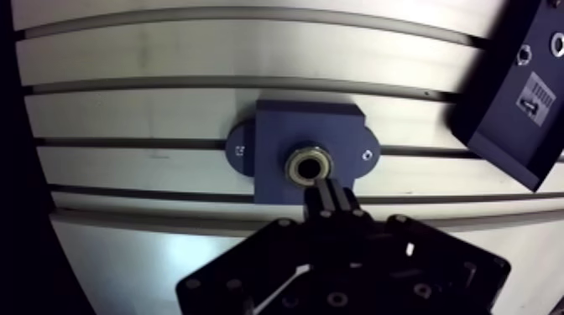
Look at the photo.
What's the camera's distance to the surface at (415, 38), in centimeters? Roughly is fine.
21 centimeters, roughly.

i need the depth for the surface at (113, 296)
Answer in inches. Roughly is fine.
Roughly 13 inches.

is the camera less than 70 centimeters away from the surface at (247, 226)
yes

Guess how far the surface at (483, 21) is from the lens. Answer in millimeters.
The depth is 196 millimeters.

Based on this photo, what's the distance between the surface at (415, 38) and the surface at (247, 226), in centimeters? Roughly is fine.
About 21 centimeters, straight-line.

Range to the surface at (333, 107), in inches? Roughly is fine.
Its depth is about 9 inches.

